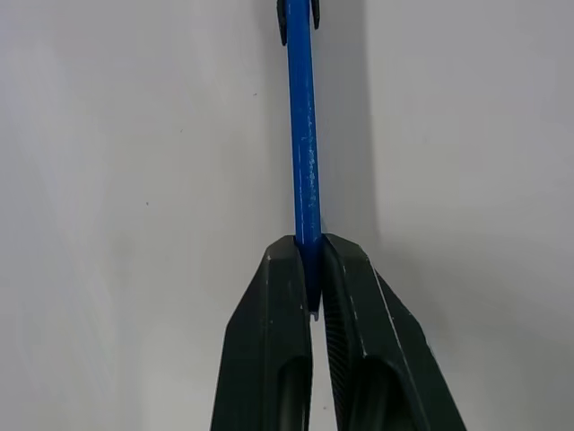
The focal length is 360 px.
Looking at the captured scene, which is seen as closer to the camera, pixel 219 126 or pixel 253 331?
pixel 253 331

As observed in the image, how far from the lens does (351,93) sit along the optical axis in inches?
4.06

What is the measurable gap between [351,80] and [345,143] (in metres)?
0.019

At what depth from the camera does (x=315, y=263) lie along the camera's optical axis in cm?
9.2

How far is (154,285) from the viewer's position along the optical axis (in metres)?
0.121

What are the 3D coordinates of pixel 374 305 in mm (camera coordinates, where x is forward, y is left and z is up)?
(67, -17, -17)

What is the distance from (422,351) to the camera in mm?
62

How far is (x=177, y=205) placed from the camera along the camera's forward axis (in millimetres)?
120

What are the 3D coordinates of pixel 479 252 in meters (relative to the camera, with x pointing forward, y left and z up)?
(0.092, -0.050, -0.009)

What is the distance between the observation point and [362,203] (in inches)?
3.92

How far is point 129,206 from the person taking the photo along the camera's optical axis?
0.414 feet

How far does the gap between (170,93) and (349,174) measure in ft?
0.229

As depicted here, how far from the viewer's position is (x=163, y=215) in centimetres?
12.1

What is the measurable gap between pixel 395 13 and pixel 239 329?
0.318 ft

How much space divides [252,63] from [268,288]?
0.077 metres

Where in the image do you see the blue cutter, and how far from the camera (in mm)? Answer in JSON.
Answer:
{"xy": [302, 135], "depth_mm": 93}

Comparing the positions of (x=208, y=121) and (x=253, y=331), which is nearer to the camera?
(x=253, y=331)

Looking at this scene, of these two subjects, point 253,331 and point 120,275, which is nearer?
point 253,331
